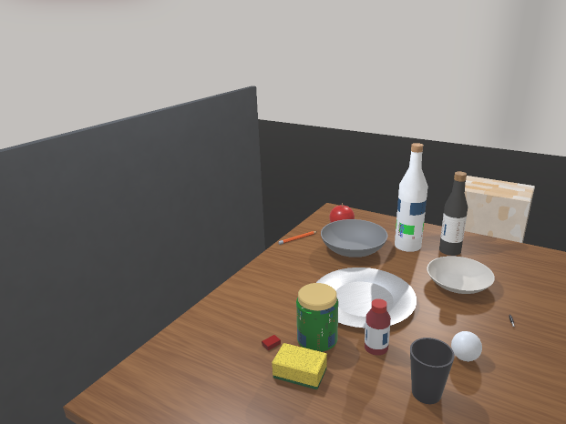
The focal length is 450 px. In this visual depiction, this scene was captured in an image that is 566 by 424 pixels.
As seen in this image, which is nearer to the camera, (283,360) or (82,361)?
(283,360)

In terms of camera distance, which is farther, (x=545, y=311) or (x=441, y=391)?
(x=545, y=311)

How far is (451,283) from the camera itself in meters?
1.112

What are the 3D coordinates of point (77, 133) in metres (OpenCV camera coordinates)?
(-0.468, -0.179, 1.055)

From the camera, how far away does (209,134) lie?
143.8 centimetres

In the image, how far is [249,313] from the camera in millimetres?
1040

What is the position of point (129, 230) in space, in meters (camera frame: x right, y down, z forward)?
(-0.412, 0.051, 1.243)

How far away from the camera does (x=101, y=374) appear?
125.8 cm

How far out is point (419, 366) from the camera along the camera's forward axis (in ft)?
2.461

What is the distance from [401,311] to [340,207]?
45.6 cm

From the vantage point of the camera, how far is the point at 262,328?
98.8 cm

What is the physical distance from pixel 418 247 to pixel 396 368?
0.486 metres

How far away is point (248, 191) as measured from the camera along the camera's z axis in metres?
1.684

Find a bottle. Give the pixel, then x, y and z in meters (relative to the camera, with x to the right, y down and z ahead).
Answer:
(411, 204), at (0.347, -0.021, 1.211)

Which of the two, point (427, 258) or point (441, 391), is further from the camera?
point (427, 258)

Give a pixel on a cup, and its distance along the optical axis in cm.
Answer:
[428,376], 74.9 cm

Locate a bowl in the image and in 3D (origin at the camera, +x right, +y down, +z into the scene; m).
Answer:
(354, 237), at (0.212, 0.077, 1.340)

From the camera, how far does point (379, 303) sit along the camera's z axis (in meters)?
0.876

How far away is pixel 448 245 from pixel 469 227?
1.165 metres

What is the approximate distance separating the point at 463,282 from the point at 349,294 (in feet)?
0.957
